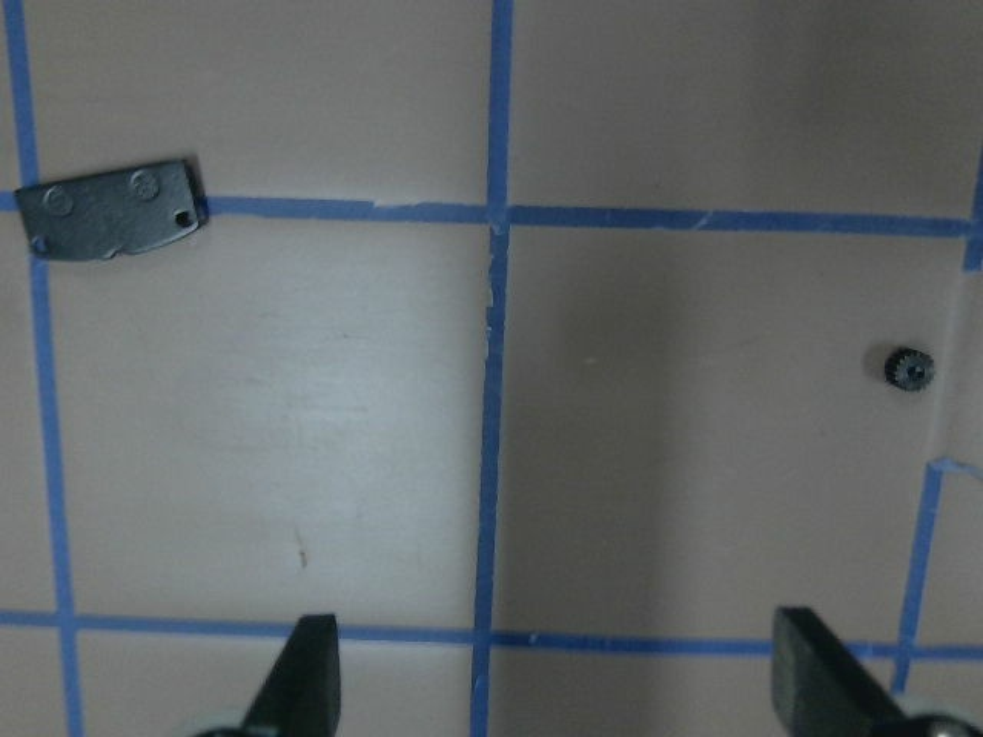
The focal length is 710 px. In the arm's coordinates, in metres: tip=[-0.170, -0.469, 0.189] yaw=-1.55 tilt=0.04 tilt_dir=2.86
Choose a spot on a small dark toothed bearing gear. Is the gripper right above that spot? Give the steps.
Small dark toothed bearing gear: pixel (910, 369)
Where the gripper would land: (526, 413)
Gap right in the image ≈ 0.200 m
Gap up in the image ≈ 0.021 m
Image right, in the arm's axes = (cos(yaw), sin(yaw)) = (cos(-1.55), sin(-1.55)) = (0.021, -1.000)
Image up, in the arm's axes = (-sin(yaw), cos(yaw)) = (1.000, 0.021)
Move = gap right × image right + gap up × image up = 0.200 × (0.021, -1.000) + 0.021 × (1.000, 0.021) = (0.025, -0.200) m
Goal = tip + move = (-0.170, -0.469) + (0.025, -0.200) = (-0.145, -0.669) m
Distance to move = √(0.025² + (-0.200)²) = 0.202 m
Lined up (within 0.02 m)? 0.202 ≥ 0.02, so no
